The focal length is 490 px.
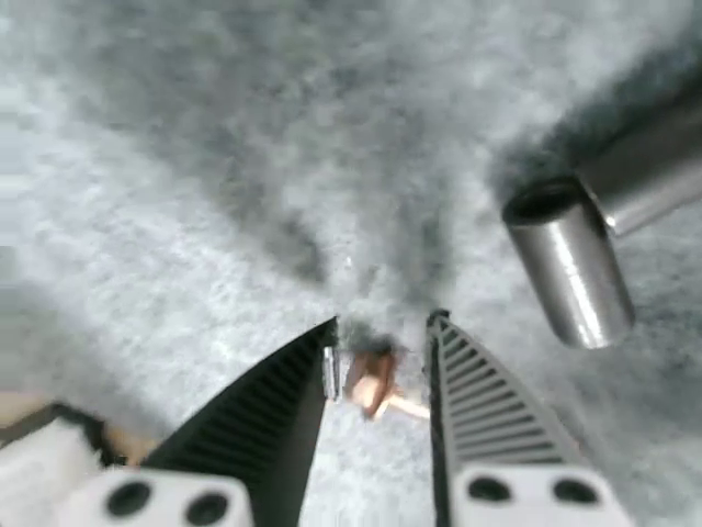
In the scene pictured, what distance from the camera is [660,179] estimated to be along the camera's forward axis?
89 mm

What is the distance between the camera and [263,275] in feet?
0.442

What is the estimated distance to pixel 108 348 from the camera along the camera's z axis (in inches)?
6.48

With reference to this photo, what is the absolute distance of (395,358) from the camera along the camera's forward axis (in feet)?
0.462

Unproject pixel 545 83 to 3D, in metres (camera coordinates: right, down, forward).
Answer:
(0.037, -0.035, 0.096)

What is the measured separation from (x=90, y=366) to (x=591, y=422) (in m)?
0.161

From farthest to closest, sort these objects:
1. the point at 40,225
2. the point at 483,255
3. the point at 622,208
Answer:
the point at 40,225 → the point at 483,255 → the point at 622,208

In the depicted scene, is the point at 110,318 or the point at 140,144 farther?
the point at 110,318

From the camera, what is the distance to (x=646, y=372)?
12.7 cm

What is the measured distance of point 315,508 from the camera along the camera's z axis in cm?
18.7

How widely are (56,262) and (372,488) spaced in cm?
12.6

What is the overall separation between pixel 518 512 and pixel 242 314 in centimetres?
9.6

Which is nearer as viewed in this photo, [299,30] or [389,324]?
[299,30]

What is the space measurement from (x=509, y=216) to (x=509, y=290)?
0.079 feet

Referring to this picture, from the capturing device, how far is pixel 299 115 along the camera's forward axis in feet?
0.358

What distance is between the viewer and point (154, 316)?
0.498ft

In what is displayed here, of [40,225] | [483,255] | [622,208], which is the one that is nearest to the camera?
[622,208]

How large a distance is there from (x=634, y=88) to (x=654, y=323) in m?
0.057

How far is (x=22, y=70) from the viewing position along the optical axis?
4.60 inches

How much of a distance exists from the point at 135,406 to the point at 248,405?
100 millimetres

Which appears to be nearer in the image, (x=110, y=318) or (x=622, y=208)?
(x=622, y=208)

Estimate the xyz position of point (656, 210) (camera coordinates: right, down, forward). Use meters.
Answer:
(0.056, -0.010, 0.092)

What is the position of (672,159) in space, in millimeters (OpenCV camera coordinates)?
(56, -19, 87)
